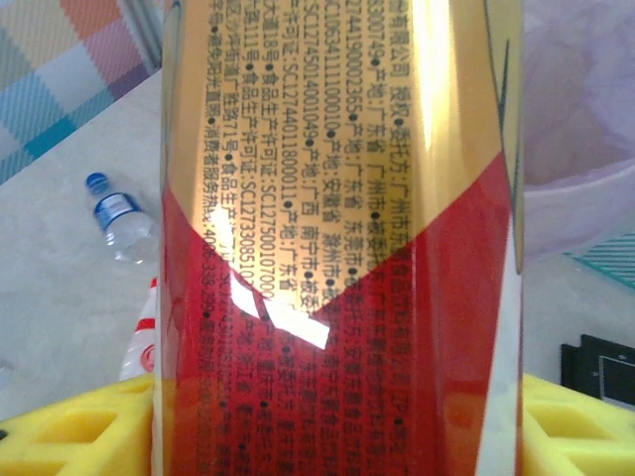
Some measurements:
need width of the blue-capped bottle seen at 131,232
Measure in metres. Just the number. 0.053
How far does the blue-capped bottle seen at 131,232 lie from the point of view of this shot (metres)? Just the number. 0.482
